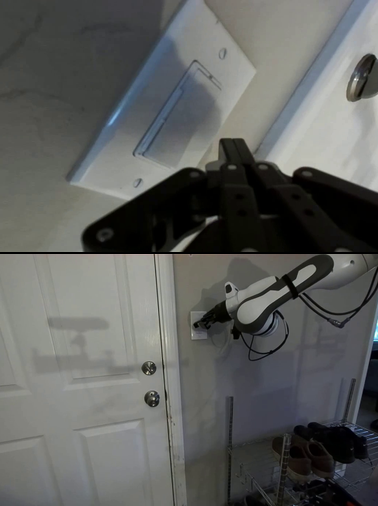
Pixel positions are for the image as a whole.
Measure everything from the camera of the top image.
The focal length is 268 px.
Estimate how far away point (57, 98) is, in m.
0.12
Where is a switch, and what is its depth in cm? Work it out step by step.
Position in the image: (169, 132)
Edge pixels: (115, 196), (225, 30)
Span in the image = √((225 - 115)² + (196 - 30)²) = 199 px
True span ≈ 12.2 cm
Depth = focal length · true span / span in the image = 268 · 12.2 / 199 = 16.4 cm
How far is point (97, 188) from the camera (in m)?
0.15
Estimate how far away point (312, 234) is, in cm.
7.7
